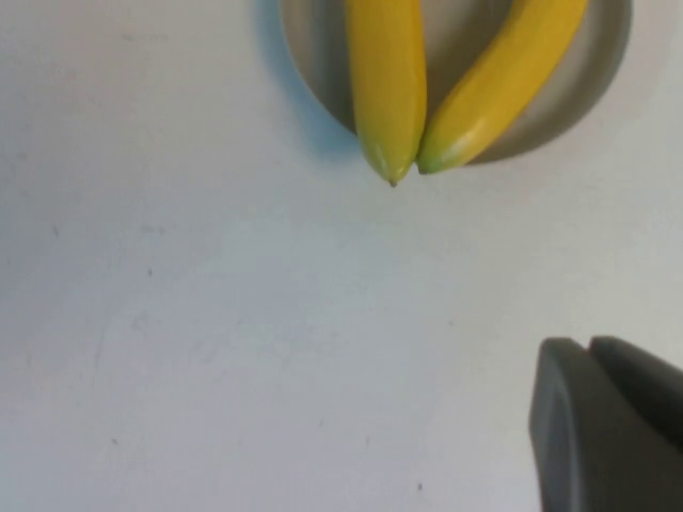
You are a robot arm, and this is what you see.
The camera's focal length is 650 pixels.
Depth estimate for the surface at [424, 459], please. A rough figure will do.
36 centimeters
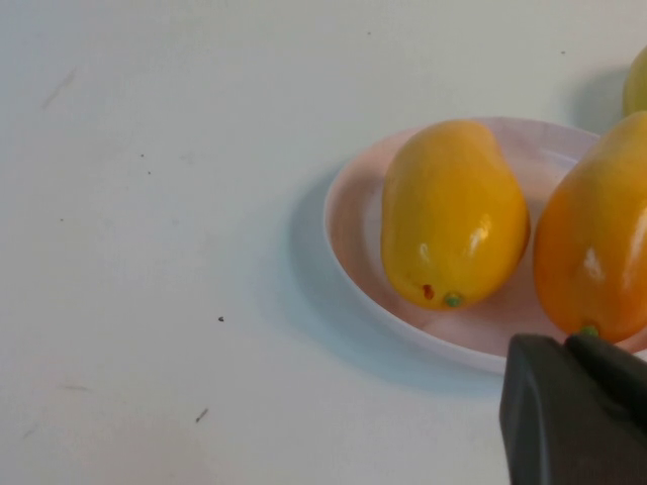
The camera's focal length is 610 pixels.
Depth estimate for the surface at [339, 465], please. A rough figure will do.
23 centimeters
